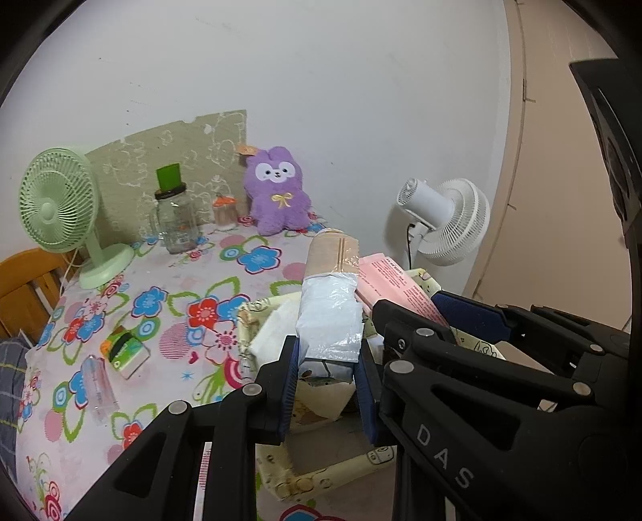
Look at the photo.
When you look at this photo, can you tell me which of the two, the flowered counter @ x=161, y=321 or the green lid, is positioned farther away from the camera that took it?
Of the two, the flowered counter and the green lid, the farther is the green lid.

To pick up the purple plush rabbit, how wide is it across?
Edge to edge, the purple plush rabbit spans 4.7 inches.

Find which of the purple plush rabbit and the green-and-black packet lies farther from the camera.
Comparing the green-and-black packet and the purple plush rabbit, the more distant object is the purple plush rabbit.

